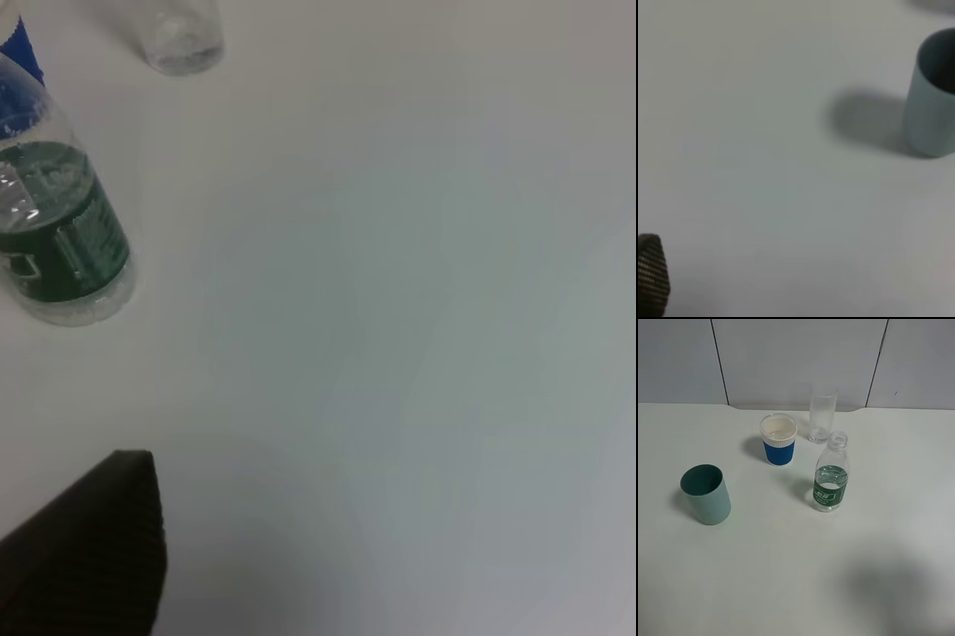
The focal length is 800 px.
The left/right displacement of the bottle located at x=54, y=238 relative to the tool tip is 154 mm to the left.
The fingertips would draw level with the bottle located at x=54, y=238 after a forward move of 244 mm.
